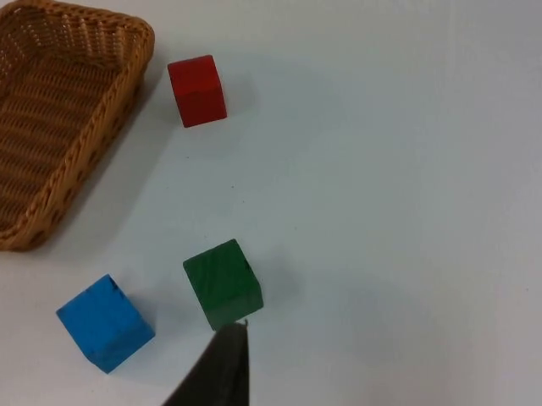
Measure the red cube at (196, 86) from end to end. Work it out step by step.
Physical span ~ 6.6 cm
Endpoints: (190, 59), (205, 122)
Span in pixels = sqrt((205 - 190)**2 + (122 - 59)**2) = 65 px
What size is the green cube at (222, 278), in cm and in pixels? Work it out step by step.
Physical span ~ 6.7 cm
Endpoints: (209, 249), (241, 318)
Span in pixels = sqrt((241 - 209)**2 + (318 - 249)**2) = 76 px
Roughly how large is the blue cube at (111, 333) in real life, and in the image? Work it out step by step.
Physical span ~ 6.7 cm
Endpoints: (80, 294), (130, 356)
Span in pixels = sqrt((130 - 80)**2 + (356 - 294)**2) = 80 px
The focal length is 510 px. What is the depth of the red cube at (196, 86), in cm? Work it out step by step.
Depth = focal length * physical span / span in pixels = 510 * 6.6 / 65 = 51.8 cm
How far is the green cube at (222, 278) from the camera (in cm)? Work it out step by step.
Depth = focal length * physical span / span in pixels = 510 * 6.7 / 76 = 45.0 cm
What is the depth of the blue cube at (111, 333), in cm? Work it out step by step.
Depth = focal length * physical span / span in pixels = 510 * 6.7 / 80 = 42.7 cm
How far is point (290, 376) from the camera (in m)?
0.42
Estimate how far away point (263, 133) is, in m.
0.55
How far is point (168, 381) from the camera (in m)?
0.42
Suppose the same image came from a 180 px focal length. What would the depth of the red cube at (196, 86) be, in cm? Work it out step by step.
Depth = focal length * physical span / span in pixels = 180 * 6.6 / 65 = 18.3 cm
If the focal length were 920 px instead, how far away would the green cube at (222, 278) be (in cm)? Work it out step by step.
Depth = focal length * physical span / span in pixels = 920 * 6.7 / 76 = 81.1 cm
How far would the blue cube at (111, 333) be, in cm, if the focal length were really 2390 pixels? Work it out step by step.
Depth = focal length * physical span / span in pixels = 2390 * 6.7 / 80 = 200.2 cm
